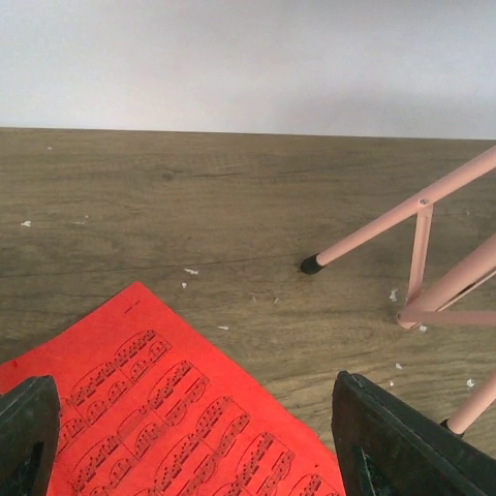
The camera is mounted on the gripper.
Laying a cloth over one half of the frame, right or left, which half leaves the part of the stand at pixel column 424, row 307 covered?
=> right
If the robot was trying to centre the red page at pixel column 162, row 417, did its aim overshoot to the left?
=> no
